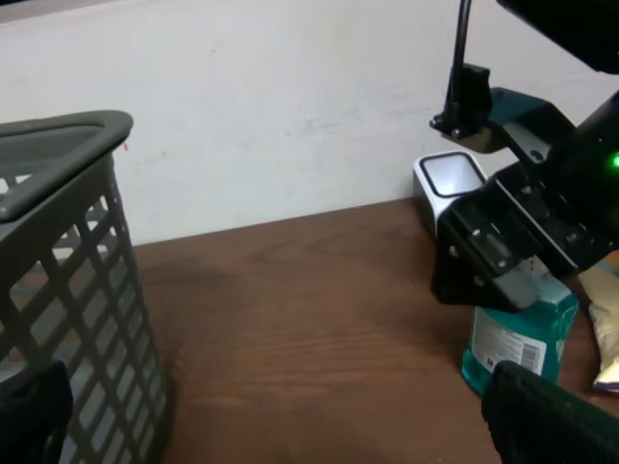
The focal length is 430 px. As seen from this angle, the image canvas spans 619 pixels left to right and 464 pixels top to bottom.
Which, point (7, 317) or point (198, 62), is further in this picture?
point (198, 62)

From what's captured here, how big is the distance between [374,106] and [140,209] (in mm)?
388

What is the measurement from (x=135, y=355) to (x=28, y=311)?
0.390ft

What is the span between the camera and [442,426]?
358 mm

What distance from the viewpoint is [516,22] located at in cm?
59.0

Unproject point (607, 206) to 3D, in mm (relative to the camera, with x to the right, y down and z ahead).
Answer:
(145, -12, 219)

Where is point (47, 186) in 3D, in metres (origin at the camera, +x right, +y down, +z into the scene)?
(-0.121, -0.021, 0.187)

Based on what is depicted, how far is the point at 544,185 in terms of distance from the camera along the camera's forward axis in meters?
0.242

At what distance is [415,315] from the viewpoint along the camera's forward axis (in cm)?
47.1

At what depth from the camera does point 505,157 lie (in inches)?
27.02

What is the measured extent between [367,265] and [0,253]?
0.447 meters

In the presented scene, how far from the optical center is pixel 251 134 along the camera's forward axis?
2.033 feet

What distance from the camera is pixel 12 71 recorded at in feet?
1.777

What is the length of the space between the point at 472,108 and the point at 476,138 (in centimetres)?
1.9

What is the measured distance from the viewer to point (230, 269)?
1.931 feet

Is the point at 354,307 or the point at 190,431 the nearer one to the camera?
the point at 190,431

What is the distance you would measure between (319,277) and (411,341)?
0.496 ft

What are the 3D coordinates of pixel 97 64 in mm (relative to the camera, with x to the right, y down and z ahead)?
(-287, -226, 552)

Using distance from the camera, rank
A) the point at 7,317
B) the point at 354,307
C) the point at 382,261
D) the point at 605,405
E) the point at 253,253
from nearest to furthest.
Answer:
the point at 7,317 < the point at 605,405 < the point at 354,307 < the point at 382,261 < the point at 253,253

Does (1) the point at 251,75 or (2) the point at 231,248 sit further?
(2) the point at 231,248

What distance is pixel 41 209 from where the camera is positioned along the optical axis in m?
0.184

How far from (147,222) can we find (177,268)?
0.373ft

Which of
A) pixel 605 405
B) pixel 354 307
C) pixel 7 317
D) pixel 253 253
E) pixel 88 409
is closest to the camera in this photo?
pixel 7 317
